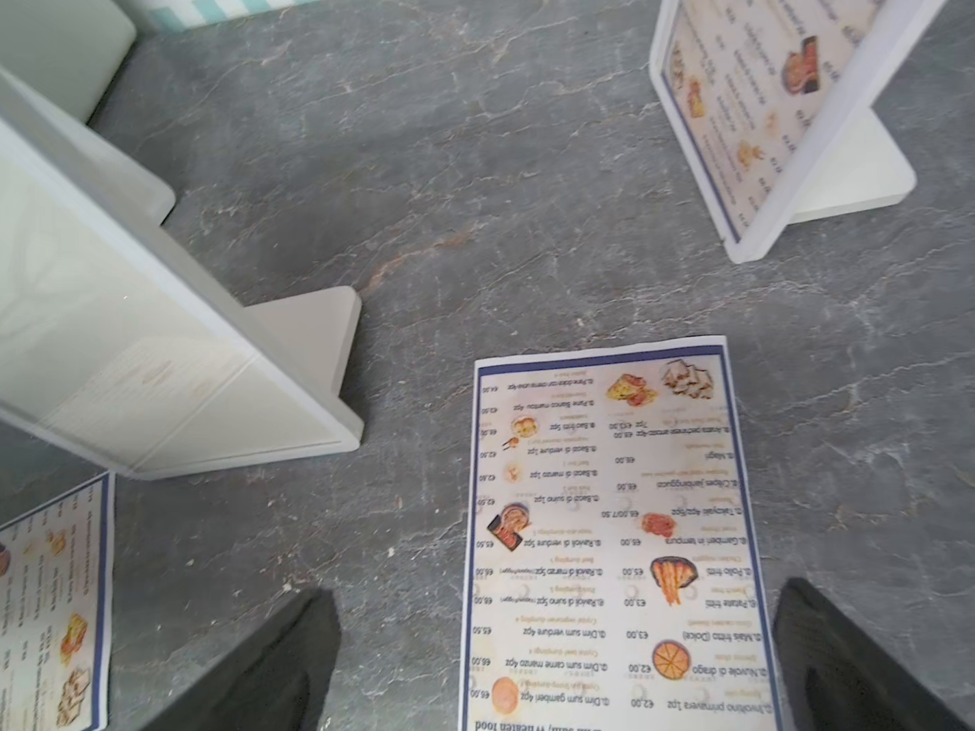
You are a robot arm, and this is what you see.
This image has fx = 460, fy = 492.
<question>Were the photo reflected across its horizontal midline, where would the filled rack @ (855,172) end up, right or left?</question>
<answer>Right</answer>
<question>Which way does the filled rack @ (855,172) travel if it's shoved outward, away from the photo's middle, left or right?</question>
<answer>Right</answer>
